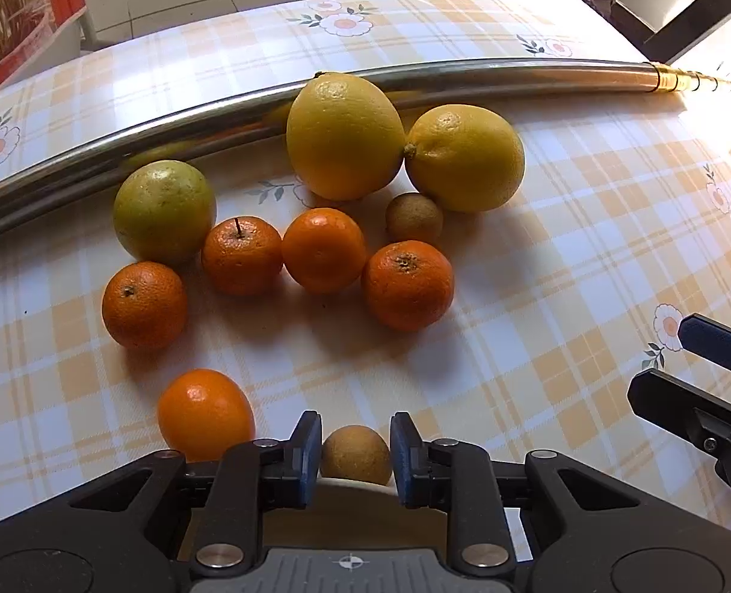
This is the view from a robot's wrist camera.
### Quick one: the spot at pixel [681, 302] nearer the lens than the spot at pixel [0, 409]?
No.

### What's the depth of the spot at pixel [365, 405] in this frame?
~18.9 cm.

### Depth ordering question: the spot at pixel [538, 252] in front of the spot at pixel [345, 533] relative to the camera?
No.

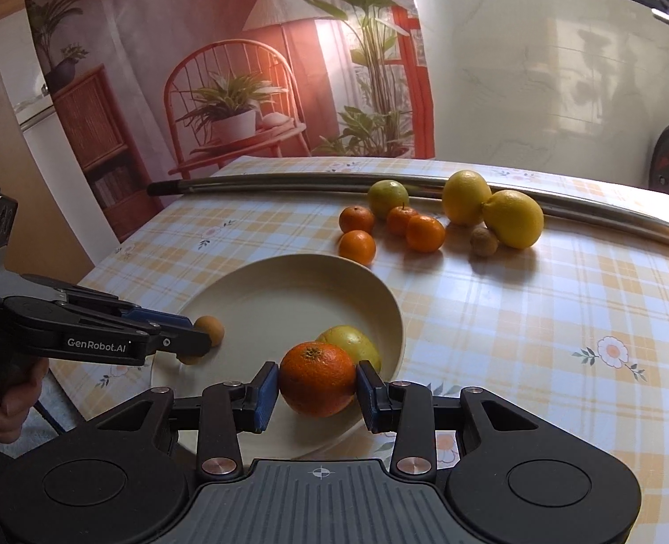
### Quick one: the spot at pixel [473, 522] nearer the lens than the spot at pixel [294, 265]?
Yes.

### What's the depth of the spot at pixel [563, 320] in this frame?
~22.2 cm.

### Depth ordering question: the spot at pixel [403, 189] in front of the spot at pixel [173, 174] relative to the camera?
Yes.

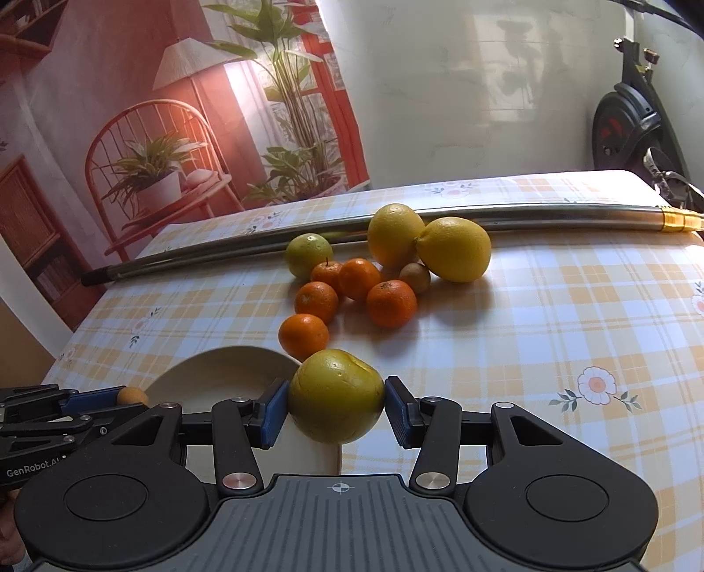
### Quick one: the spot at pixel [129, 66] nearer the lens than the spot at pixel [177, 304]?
No.

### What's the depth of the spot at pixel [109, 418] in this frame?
~16.2 cm.

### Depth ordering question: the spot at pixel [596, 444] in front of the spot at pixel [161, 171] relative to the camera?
Yes.

